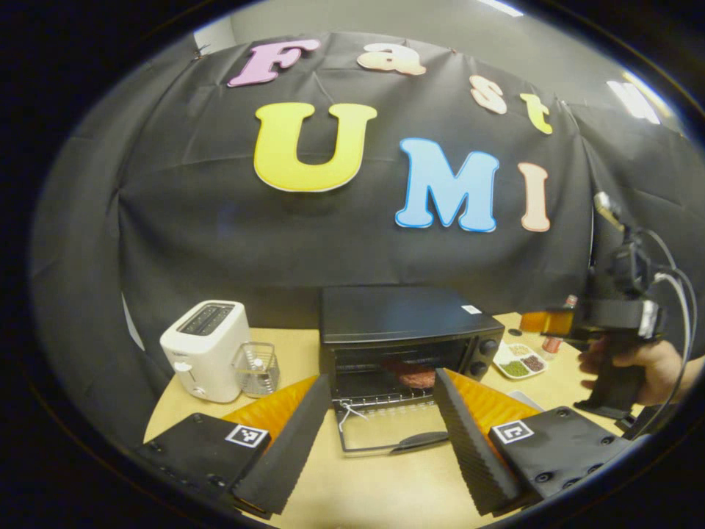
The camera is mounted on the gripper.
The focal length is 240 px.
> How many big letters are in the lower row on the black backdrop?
There are three letters in the lower row.
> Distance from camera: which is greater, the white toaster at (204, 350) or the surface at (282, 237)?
The surface at (282, 237).
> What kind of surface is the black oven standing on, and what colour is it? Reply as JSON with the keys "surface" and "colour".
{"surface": "table", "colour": "light tan"}
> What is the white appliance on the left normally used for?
Toasting bread
